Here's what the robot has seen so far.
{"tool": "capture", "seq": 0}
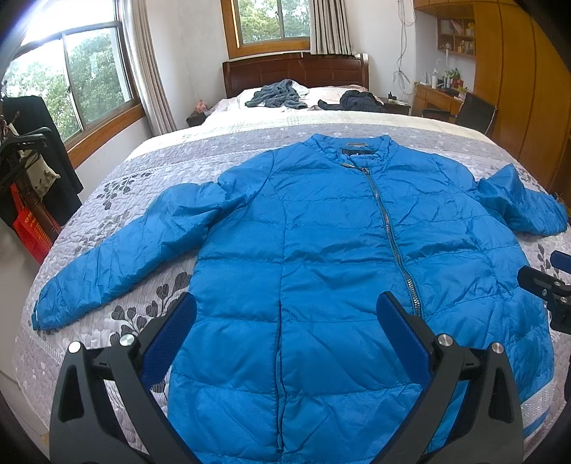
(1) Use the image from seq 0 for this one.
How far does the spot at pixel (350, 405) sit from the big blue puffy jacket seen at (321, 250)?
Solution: approx. 15.3 cm
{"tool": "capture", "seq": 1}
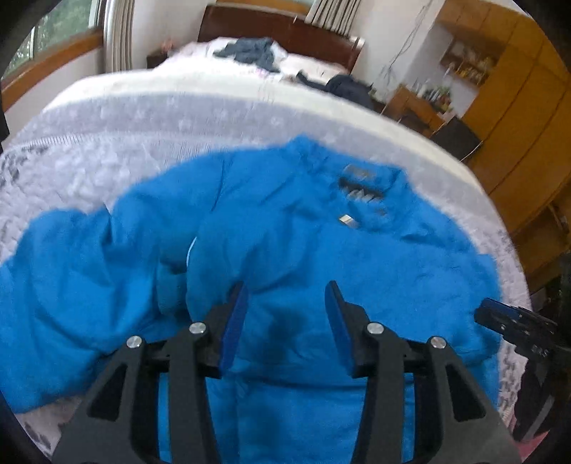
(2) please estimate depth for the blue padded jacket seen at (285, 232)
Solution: approx. 16.6 cm
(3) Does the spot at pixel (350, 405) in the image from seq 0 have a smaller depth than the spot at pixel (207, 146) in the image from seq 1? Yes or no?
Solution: yes
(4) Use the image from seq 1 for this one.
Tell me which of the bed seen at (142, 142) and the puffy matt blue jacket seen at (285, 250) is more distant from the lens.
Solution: the bed
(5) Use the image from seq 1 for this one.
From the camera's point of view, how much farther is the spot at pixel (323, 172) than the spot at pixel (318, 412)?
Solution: approx. 13.9 cm
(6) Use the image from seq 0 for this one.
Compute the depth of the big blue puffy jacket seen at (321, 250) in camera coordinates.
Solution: approx. 22.7 cm
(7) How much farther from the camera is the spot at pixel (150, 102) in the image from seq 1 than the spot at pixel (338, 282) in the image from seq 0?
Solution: 7.4 cm
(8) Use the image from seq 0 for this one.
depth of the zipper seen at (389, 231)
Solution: approx. 24.8 cm
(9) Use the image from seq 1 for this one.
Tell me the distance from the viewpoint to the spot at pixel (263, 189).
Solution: approx. 20.4 cm
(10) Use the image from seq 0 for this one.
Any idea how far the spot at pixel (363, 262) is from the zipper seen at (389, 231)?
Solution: approx. 6.5 cm
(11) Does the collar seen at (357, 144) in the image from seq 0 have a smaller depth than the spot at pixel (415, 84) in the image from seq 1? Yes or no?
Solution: yes
